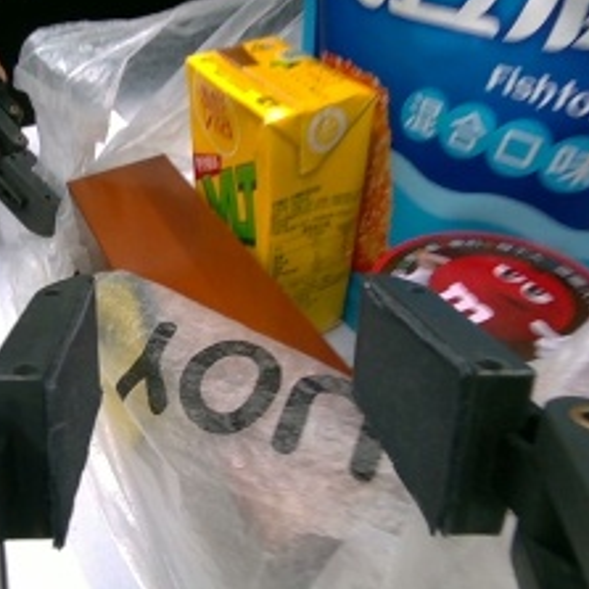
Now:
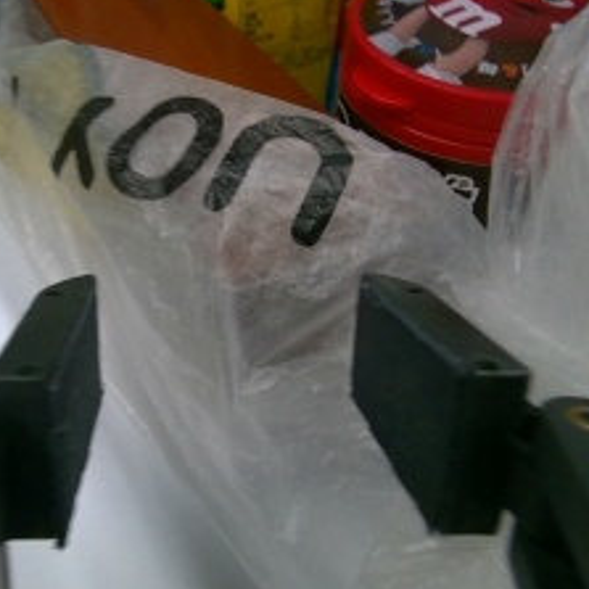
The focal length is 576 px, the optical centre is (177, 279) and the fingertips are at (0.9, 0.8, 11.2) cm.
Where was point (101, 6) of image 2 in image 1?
[154, 246]
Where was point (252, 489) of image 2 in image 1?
out of view
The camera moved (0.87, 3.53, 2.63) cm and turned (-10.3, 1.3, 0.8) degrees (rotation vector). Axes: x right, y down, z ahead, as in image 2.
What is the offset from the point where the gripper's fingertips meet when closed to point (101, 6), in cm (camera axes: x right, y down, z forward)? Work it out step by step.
Same point in image 1: (154, 246)
Lens distortion: small
With the camera's turn undone = (154, 246) rotated by (10.3, -1.3, -0.8) degrees = (139, 140)
Parallax in y = 140 − 6 = 134 px
Pixels from centre = 140 − 279 = -139 px
Depth = (focal length × move down − pixels from centre × move ahead) ÷ parallax = (576 × 3.53 − (-139) × 2.63) ÷ 134 = (2033.28 − (-365.57)) ÷ 134 = 2398.85 ÷ 134 = 17.9 cm
Right of the camera = (x − centre x) × depth ÷ focal length = (101 − 177) × 17.9 ÷ 576 = -2.4 cm
Down from the camera = (y − centre y) × depth ÷ focal length = (6 − 279) × 17.9 ÷ 576 = -8.5 cm
Offset = (right, down, depth) − fingertips = (-2.4, -8.5, 17.9) − (0.9, 0.8, 11.2) = (-3.3, -9.3, 6.7) cm
Between the fingers? no
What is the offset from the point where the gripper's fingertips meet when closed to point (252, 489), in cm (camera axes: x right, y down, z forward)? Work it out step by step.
Same point in image 1: out of view, so can't triangulate
Depth ≈ 12.2 cm
Right of the camera = (x − centre x) × depth ÷ focal length = (252 − 177) × 12.2 ÷ 576 = 1.6 cm
Down from the camera = (y − centre y) × depth ÷ focal length = (489 − 279) × 12.2 ÷ 576 = 4.4 cm
Offset = (right, down, depth) − fingertips = (1.6, 4.4, 12.2) − (0.9, 0.8, 11.2) = (0.7, 3.6, 1.0) cm
Between the fingers? no
